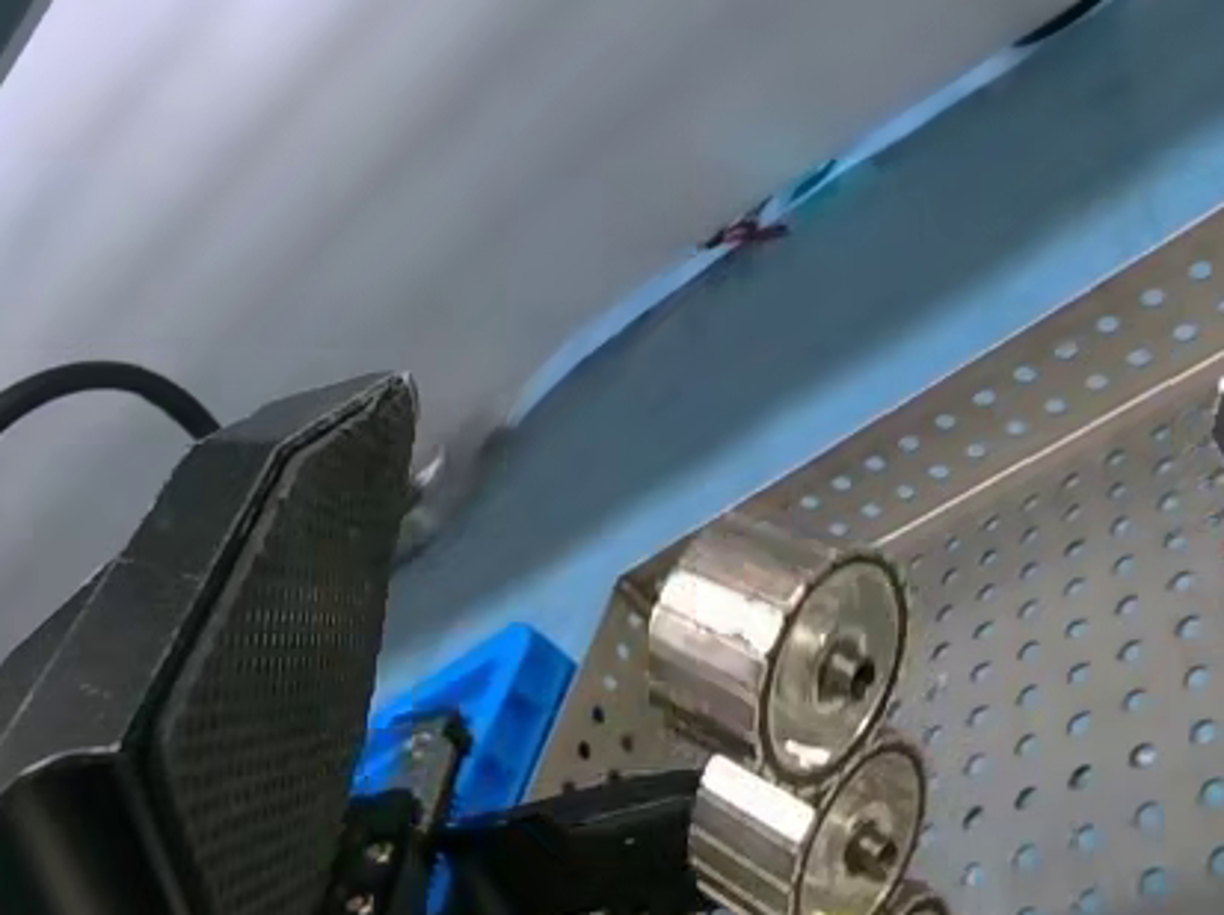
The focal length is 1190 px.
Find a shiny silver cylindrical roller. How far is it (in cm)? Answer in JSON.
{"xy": [777, 635], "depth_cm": 15.7}
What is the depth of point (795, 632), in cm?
15.9
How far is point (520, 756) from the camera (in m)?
0.384
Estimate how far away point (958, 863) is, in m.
0.269
